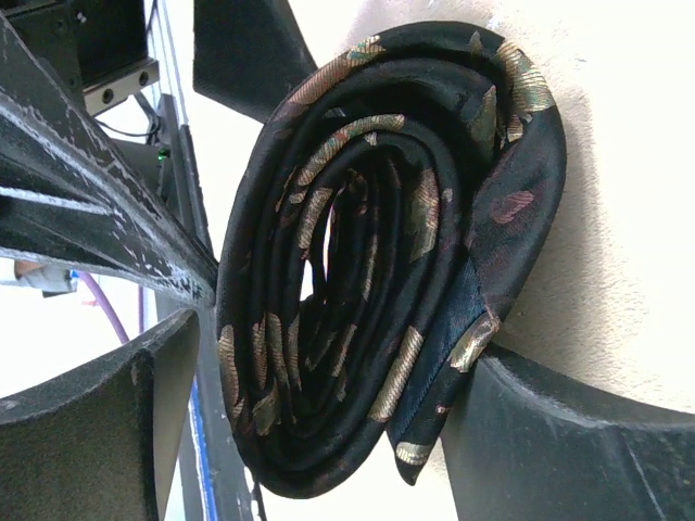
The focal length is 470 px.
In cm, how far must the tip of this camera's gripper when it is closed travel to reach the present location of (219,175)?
22.1

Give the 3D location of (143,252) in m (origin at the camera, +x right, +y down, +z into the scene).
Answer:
(-0.053, -0.002, 0.119)

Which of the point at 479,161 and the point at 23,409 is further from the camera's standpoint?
the point at 479,161

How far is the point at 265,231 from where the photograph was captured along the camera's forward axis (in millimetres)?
107

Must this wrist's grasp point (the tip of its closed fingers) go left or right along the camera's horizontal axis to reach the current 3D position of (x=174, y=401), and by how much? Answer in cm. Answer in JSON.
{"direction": "left", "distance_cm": 3.3}

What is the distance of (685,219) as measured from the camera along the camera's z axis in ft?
0.328

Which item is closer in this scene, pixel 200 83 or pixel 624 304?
pixel 624 304

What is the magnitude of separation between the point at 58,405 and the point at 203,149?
0.331 meters

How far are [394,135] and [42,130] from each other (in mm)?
78

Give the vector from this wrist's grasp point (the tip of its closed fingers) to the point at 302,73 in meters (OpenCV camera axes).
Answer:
(-0.006, -0.090, 0.032)

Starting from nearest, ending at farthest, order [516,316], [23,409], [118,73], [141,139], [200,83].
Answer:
[23,409], [516,316], [118,73], [200,83], [141,139]

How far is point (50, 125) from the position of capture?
0.099 metres

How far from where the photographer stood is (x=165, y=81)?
49.6 centimetres

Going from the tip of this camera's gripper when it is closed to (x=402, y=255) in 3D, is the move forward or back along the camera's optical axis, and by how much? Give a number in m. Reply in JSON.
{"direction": "back", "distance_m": 0.033}

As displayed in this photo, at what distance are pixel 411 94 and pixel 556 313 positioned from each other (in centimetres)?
6.5

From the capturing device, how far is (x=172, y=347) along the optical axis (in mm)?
117

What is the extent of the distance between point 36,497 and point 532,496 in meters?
0.074

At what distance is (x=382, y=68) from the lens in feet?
0.345

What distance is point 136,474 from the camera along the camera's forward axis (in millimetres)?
93

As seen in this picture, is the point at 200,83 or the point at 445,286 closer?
the point at 445,286

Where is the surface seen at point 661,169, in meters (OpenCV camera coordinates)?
(0.066, -0.019, 0.104)

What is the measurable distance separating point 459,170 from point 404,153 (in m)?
0.014

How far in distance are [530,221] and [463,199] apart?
1.7cm

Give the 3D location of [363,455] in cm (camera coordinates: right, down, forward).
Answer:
(0.4, 4.8, 11.5)

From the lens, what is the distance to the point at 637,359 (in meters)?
0.105

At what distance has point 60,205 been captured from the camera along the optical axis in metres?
0.114

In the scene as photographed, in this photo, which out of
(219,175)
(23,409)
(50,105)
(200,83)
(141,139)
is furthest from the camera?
(141,139)
